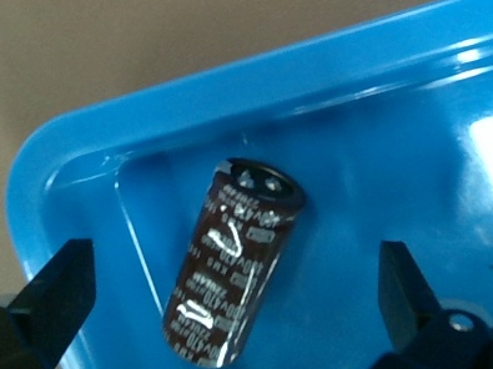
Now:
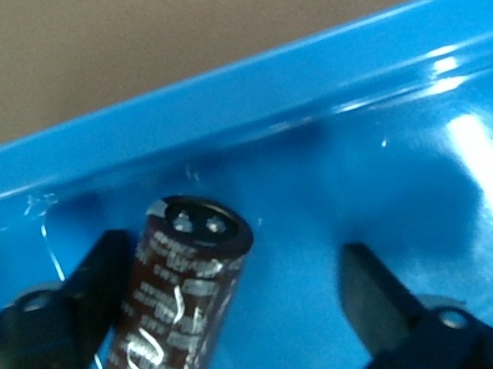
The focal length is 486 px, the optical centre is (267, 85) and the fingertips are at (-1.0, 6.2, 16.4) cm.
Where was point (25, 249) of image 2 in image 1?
[101, 198]
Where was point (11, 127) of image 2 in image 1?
[90, 92]
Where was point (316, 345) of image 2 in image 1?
[353, 296]
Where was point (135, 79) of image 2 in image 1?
[205, 53]
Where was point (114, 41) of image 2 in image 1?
[188, 19]
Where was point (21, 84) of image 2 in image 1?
[102, 53]
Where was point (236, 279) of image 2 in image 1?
[289, 232]
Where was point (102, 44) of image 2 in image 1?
[177, 20]
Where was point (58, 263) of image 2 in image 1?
[127, 213]
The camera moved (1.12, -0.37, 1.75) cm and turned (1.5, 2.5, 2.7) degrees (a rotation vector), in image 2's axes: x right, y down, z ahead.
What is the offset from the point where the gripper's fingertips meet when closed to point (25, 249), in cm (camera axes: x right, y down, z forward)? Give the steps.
Match in image 1: (101, 198)
Lens distortion: small
With the camera's turn undone = (101, 198) rotated by (-1.5, -2.5, -2.7) degrees = (82, 222)
Disparity in x = 82 − 25 = 57 px
Pixels from centre = 82 − 267 = -185 px
Depth = (focal length × move right − pixels from centre × move ahead) / disparity = (486 × 1.12 − (-185) × 1.75) / 57 = (544.32 − (-323.75)) / 57 = 868.07 / 57 = 15.2 cm
Right of the camera = (x − centre x) × depth / focal length = (25 − 267) × 15.2 / 486 = -7.6 cm
Down from the camera = (y − centre y) × depth / focal length = (249 − 85) × 15.2 / 486 = 5.1 cm
Offset = (right, down, depth) − fingertips = (-7.6, 5.1, 15.2) − (-1.0, 6.2, 16.4) = (-6.6, -1.1, -1.2) cm
Would the fingertips close on that exact spot? no
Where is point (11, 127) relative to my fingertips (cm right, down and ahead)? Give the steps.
Match in image 1: (90, 92)
Lens distortion: small
With the camera's turn undone = (90, 92) rotated by (-1.5, -2.5, -2.7) degrees = (66, 114)
Disparity in x = 66 − 11 = 55 px
Pixels from centre = 66 − 267 = -201 px
Depth = (focal length × move right − pixels from centre × move ahead) / disparity = (486 × 1.12 − (-201) × 1.75) / 55 = (544.32 − (-351.75)) / 55 = 896.07 / 55 = 16.3 cm
Right of the camera = (x − centre x) × depth / focal length = (11 − 267) × 16.3 / 486 = -8.6 cm
Down from the camera = (y − centre y) × depth / focal length = (127 − 85) × 16.3 / 486 = 1.4 cm
Offset = (right, down, depth) − fingertips = (-8.6, 1.4, 16.3) − (-1.0, 6.2, 16.4) = (-7.6, -4.8, -0.1) cm
Would the fingertips close on that exact spot? no
